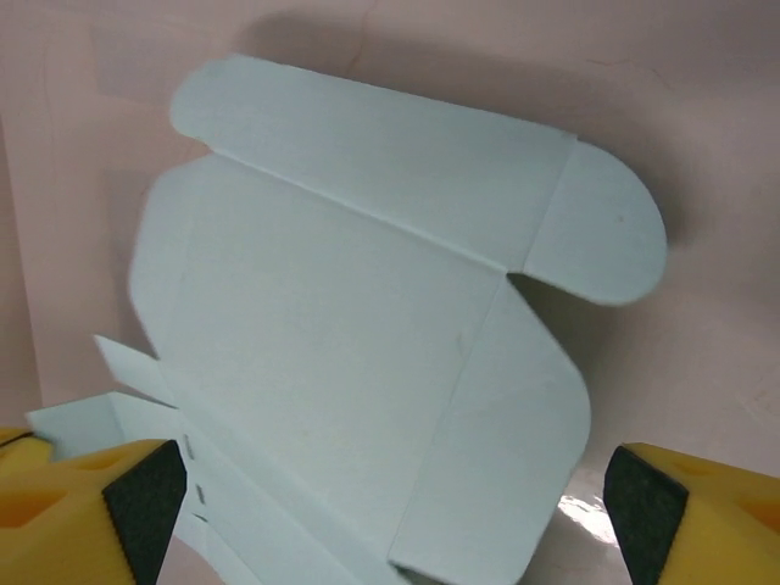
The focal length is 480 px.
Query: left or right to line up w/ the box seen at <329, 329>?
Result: left
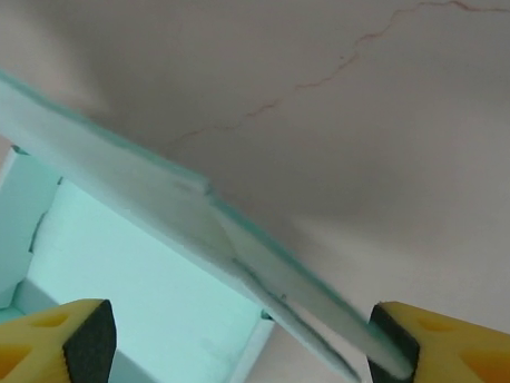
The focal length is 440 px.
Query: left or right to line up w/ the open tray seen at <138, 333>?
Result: left
